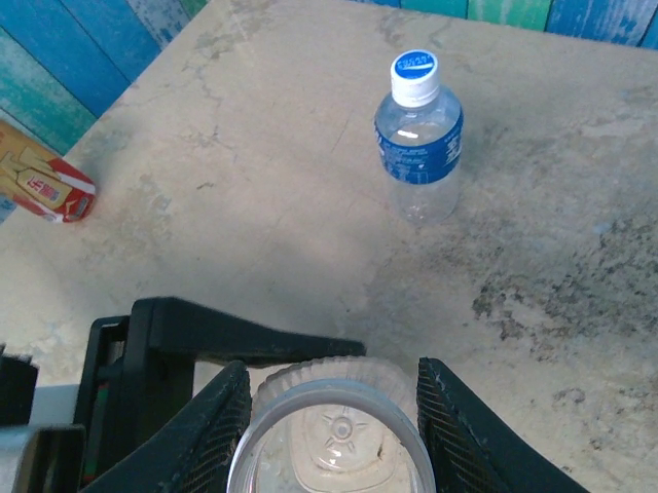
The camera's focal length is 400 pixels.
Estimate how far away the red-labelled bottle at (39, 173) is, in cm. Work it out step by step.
Real span ≈ 7.0 cm
Opposite edges: (19, 204), (53, 153)
Span in the image = sqrt((53 - 19)^2 + (204 - 153)^2) = 61 px
Distance from the camera = focal length * real span / span in the image = 400 * 7.0 / 61 = 45.9 cm
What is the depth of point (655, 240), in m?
0.317
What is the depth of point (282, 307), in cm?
37.8
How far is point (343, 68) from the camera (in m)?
0.501
